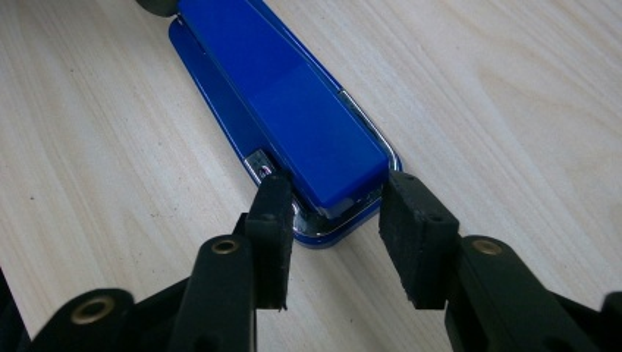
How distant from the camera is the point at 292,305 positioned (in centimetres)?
13.6

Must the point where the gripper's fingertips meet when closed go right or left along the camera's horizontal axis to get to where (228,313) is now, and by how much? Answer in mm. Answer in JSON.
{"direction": "left", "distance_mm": 22}

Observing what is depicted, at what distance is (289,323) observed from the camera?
13.5 centimetres

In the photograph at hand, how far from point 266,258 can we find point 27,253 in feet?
0.49

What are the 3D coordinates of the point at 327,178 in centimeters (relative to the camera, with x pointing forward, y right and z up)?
(7.0, 0.4, -0.1)

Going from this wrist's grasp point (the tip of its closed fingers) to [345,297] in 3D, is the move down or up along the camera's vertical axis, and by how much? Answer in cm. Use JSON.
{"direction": "down", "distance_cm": 4.5}

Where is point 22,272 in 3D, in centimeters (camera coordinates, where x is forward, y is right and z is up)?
(15.1, -13.7, -4.6)

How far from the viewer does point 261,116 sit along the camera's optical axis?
75 mm

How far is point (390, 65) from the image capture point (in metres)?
0.15

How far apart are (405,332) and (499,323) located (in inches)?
3.53

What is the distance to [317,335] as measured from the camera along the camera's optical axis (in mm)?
133

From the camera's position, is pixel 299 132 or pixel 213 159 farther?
pixel 213 159

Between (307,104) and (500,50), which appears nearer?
(307,104)

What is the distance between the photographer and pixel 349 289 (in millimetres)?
135

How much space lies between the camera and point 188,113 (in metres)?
0.16

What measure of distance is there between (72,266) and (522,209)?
20.5 centimetres

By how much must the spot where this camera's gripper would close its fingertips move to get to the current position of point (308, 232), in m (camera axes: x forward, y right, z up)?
(0.003, -0.009, -0.014)

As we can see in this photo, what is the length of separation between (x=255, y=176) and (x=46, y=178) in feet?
0.39

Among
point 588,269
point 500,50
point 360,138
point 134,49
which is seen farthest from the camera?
point 134,49

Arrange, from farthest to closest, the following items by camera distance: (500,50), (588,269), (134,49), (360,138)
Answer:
(134,49) > (500,50) > (588,269) > (360,138)

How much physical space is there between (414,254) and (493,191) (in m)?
0.08

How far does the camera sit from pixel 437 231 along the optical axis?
0.07 m

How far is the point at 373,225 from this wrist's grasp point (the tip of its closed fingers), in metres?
0.04

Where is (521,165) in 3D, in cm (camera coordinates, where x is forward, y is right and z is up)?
(13.8, 9.2, 0.5)

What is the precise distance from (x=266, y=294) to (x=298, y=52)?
0.06m

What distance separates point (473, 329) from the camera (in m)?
0.06

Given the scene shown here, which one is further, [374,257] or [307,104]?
[374,257]
